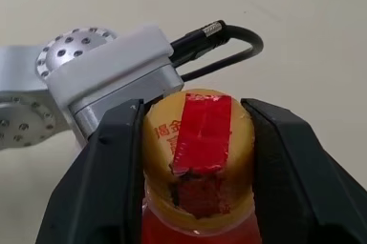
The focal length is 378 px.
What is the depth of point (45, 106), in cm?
22.1
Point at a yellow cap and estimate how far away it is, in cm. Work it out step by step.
Position in the image: (197, 132)
Edge pixels: (196, 229), (199, 88)
Apparent size = √((199 - 196)² + (229 - 88)²) = 141 px
Physical size ≈ 3.5 cm
Depth = focal length × physical size / apparent size = 378 × 3.5 / 141 = 9.4 cm
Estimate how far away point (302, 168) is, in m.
0.07
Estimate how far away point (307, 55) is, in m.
0.39
